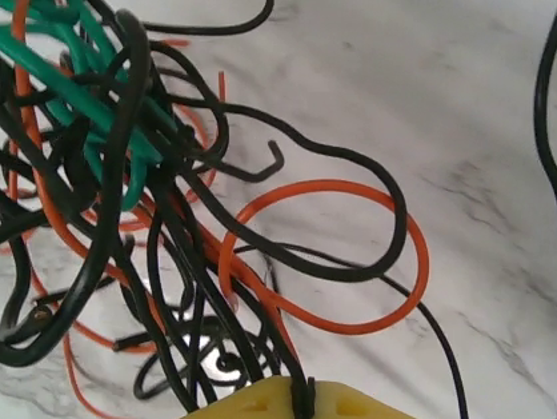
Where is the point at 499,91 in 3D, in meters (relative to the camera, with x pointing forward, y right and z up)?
(0.163, 0.070, 0.037)

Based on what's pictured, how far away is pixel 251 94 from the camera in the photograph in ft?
0.62

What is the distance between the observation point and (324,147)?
180 mm

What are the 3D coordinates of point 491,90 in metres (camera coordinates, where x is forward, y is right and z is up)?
(0.163, 0.067, 0.038)

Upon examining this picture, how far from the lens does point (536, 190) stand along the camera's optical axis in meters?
0.16

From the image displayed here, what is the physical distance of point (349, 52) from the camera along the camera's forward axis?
0.584 feet

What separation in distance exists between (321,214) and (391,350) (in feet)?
0.17

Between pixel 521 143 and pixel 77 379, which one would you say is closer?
pixel 521 143

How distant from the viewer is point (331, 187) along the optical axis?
167mm

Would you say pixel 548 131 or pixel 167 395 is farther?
pixel 167 395

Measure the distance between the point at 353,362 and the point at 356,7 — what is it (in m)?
0.12

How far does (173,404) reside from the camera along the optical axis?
19.6 cm

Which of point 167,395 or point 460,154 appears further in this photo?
point 167,395

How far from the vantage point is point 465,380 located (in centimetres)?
16.4

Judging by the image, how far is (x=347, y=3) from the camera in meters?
0.18

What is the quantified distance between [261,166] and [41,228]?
97 millimetres

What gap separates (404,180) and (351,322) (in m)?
0.05
